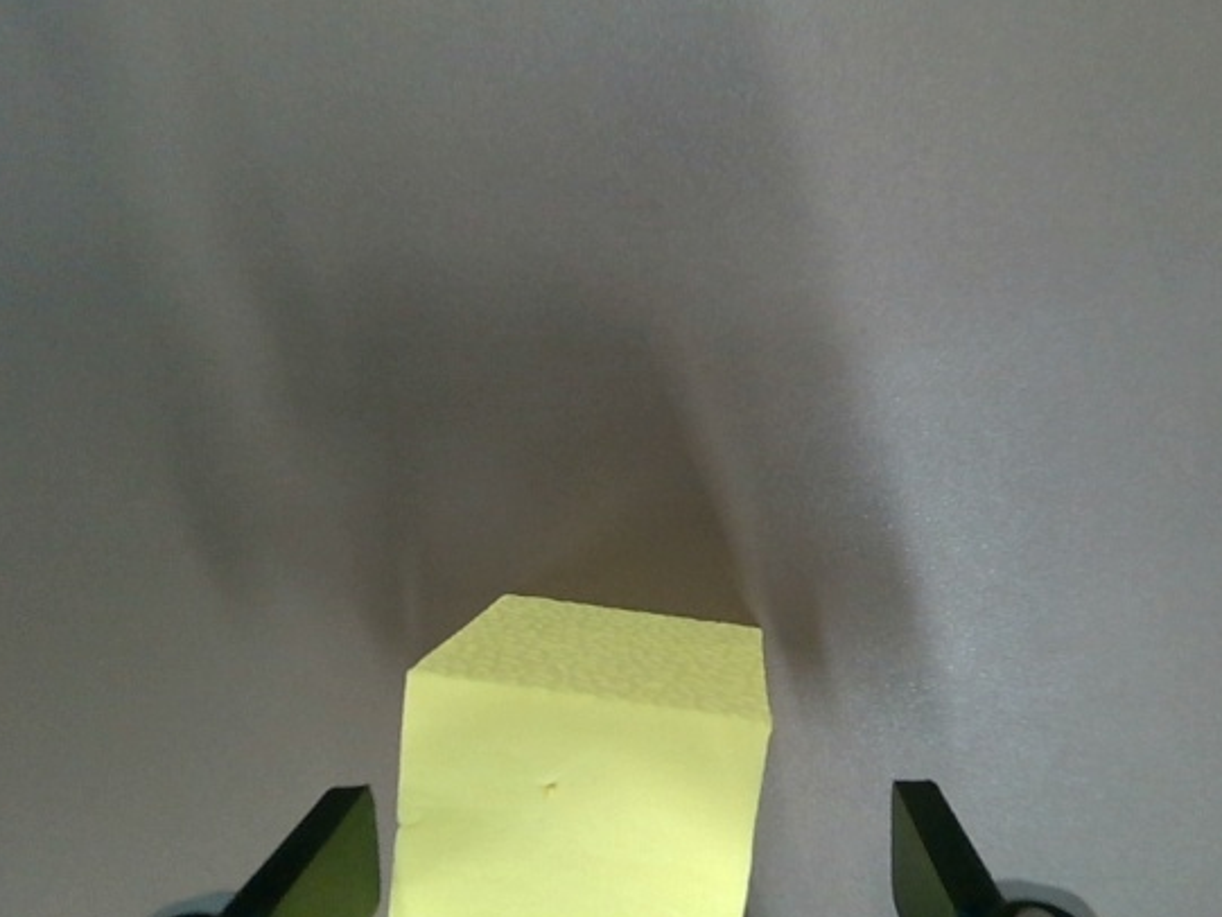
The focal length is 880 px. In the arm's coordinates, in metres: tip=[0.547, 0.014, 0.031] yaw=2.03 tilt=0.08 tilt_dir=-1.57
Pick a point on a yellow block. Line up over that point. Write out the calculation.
Yellow block: pixel (583, 744)
Spot straight below the gripper: (634, 800)
Error right in the picture ≈ -0.005 m
Error up in the picture ≈ 0.021 m
Picture right, in the arm's axes = (cos(yaw), sin(yaw)) = (cos(2.03), sin(2.03)) = (-0.443, 0.896)
Picture up, in the arm's axes = (-sin(yaw), cos(yaw)) = (-0.896, -0.443)
Move = error right · picture right + error up · picture up = -0.005 · (-0.443, 0.896) + 0.021 · (-0.896, -0.443) = (-0.017, -0.014) m
Goal = tip + move = (0.547, 0.014) + (-0.017, -0.014) = (0.530, 0.000) m
Distance to move = √((-0.017)² + (-0.014)²) = 0.022 m
Lined up before moving (within 0.02 m)? 0.022 ≥ 0.02, so no
